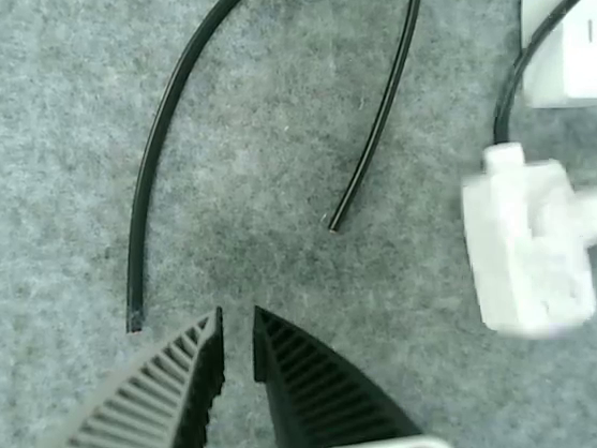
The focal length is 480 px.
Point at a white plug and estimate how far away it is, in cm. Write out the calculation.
Position in the image: (530, 228)
Edge pixels: (507, 332), (551, 160)
Span in pixels = √((551 - 507)² + (332 - 160)²) = 178 px
Actual span ≈ 5.5 cm
Depth = focal length · actual span / span in pixels = 480 · 5.5 / 178 = 14.8 cm
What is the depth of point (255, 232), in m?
0.15
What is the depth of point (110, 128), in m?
0.14
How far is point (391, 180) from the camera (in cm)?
15.8
